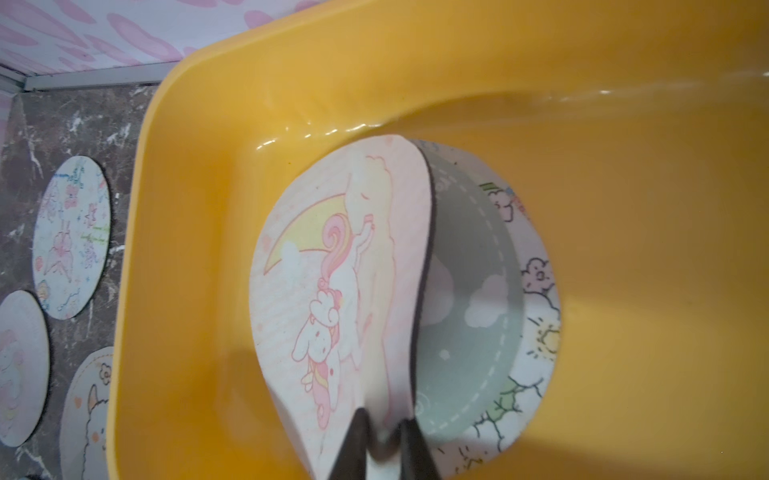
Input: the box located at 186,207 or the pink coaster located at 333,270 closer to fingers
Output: It would be the pink coaster.
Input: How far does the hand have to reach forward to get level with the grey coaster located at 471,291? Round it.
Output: Around 5 centimetres to go.
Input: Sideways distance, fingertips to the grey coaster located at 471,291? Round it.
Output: 4 centimetres to the right to line up with the grey coaster located at 471,291.
